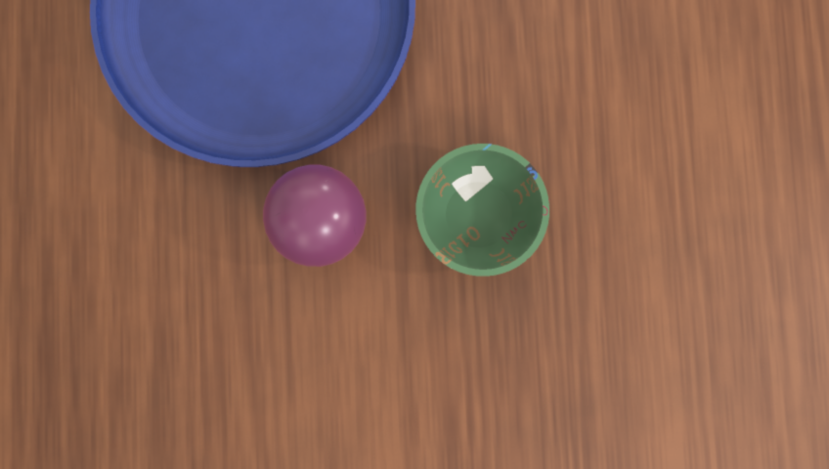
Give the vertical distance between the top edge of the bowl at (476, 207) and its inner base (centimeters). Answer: approximately 3.4 cm
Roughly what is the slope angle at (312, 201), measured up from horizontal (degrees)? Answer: approximately 11 deg
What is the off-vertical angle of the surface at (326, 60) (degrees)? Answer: approximately 90 deg
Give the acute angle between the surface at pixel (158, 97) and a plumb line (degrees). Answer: approximately 70 deg
